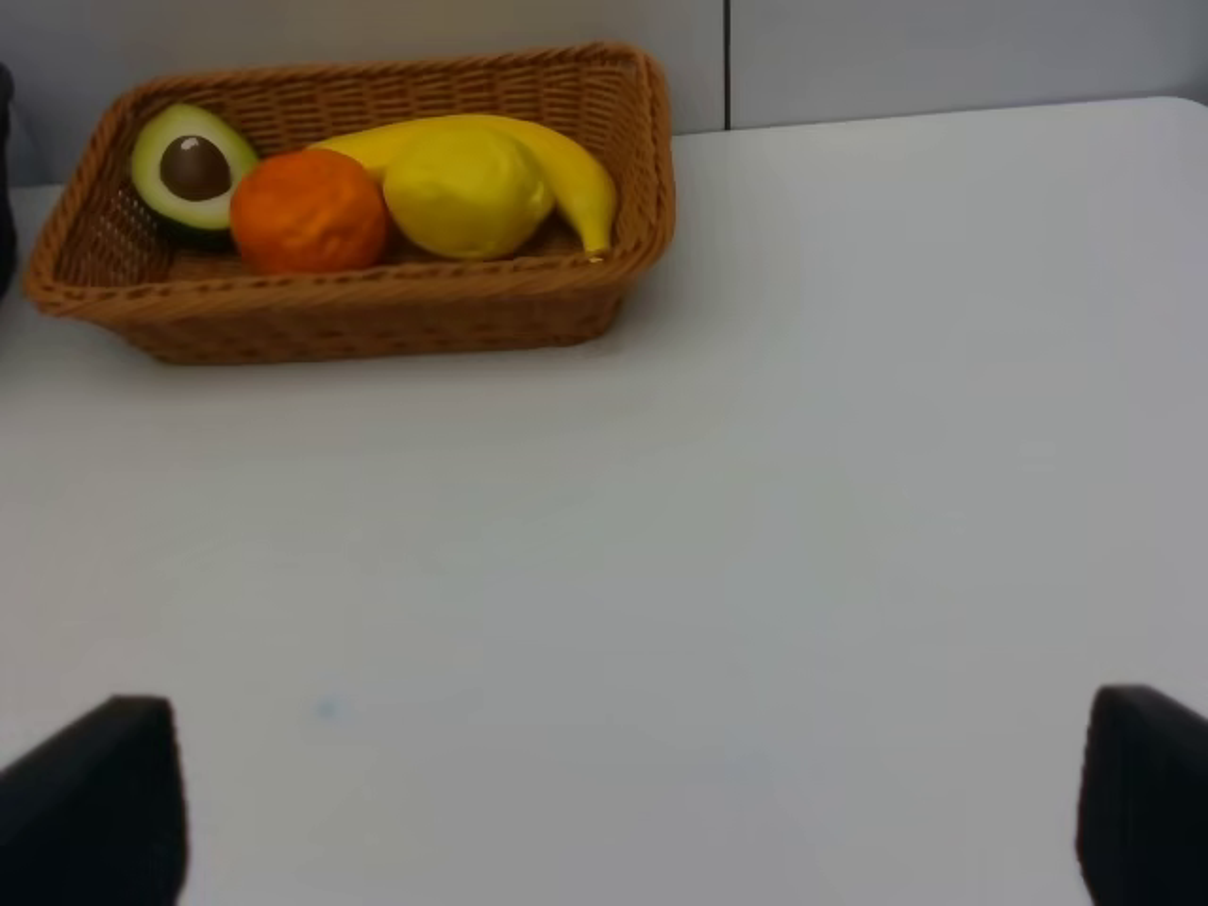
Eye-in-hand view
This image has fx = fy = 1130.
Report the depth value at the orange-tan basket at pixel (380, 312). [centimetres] 51.4 centimetres
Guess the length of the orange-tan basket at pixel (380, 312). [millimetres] 297 millimetres
